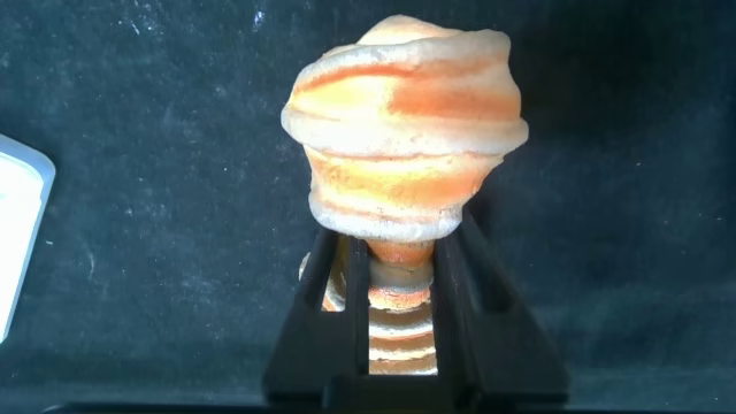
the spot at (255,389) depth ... 8.2in
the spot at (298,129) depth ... 3.5in
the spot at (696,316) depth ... 6.7in
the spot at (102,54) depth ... 4.0in
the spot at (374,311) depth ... 4.4in
